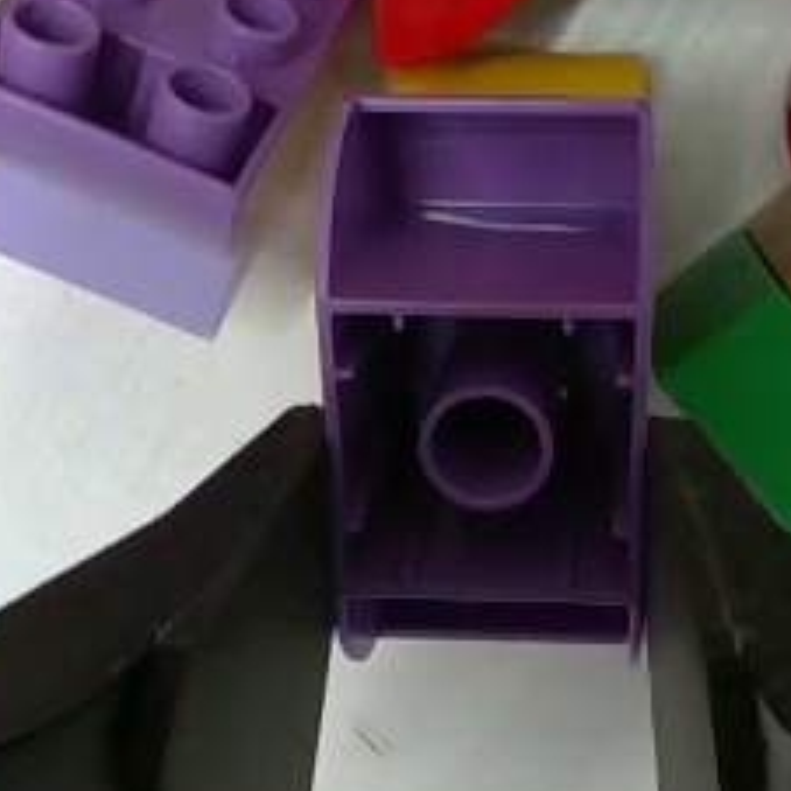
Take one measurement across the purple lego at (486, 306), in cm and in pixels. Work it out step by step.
Real span ≈ 5.7 cm
Edge pixels: (486, 99), (486, 635)
Span in the image = 635 - 99 = 536 px
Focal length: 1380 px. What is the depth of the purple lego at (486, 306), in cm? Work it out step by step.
Depth = focal length · real span / span in the image = 1380 · 5.7 / 536 = 14.7 cm
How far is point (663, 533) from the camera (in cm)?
11.6
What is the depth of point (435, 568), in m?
0.143
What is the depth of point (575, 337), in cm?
14.9
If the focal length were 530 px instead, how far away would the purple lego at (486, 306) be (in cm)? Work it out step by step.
Depth = focal length · real span / span in the image = 530 · 5.7 / 536 = 5.6 cm
